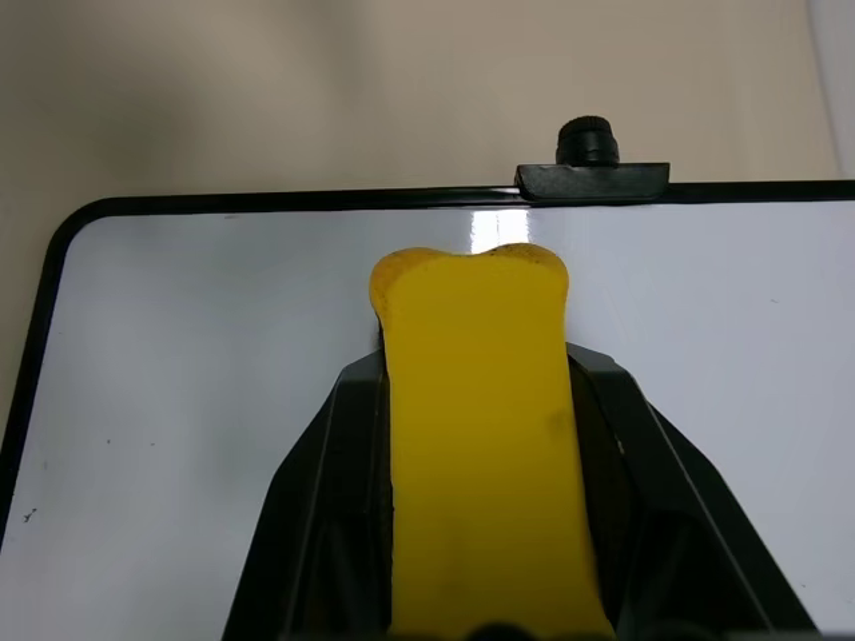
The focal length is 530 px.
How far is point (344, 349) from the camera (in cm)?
11.1
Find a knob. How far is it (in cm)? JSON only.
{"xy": [588, 138], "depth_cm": 11.6}
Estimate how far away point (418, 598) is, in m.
0.07
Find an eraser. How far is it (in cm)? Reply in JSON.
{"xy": [481, 454], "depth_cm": 7.7}
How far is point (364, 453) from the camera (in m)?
0.07
